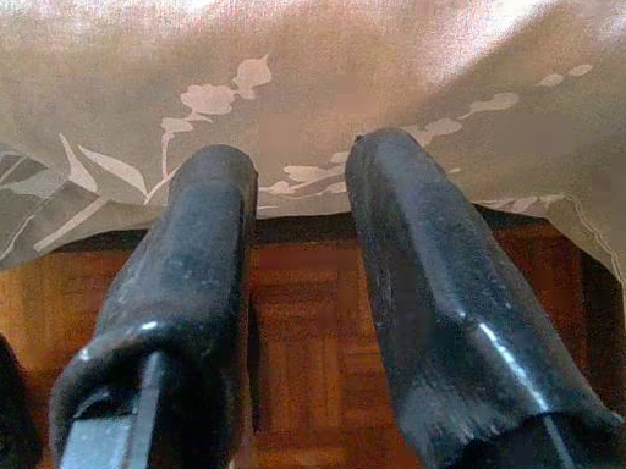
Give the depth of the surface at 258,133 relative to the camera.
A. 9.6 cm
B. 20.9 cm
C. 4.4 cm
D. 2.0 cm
B. 20.9 cm

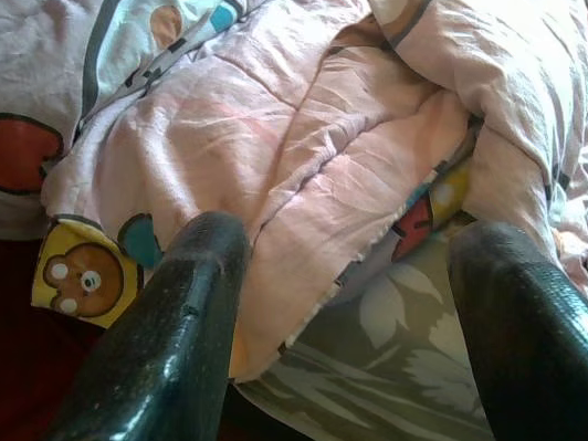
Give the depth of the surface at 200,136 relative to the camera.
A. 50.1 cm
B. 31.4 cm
B. 31.4 cm

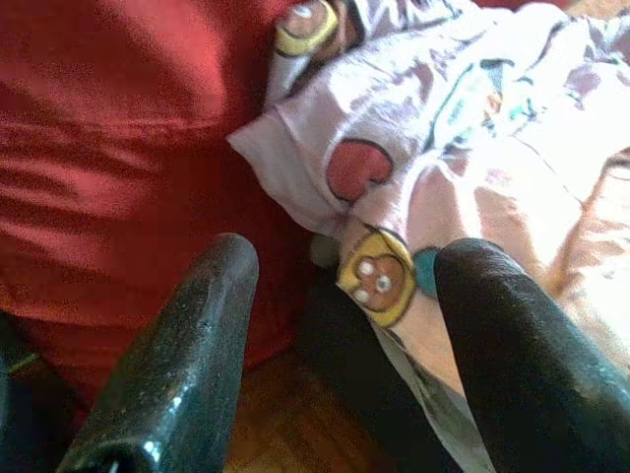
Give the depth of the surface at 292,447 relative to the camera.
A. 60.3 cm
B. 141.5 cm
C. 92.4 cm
A. 60.3 cm

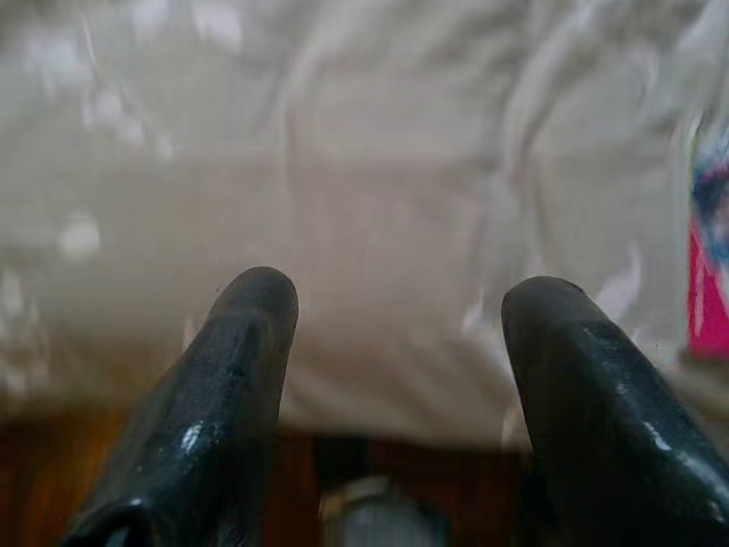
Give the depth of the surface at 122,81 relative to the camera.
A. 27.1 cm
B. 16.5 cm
A. 27.1 cm

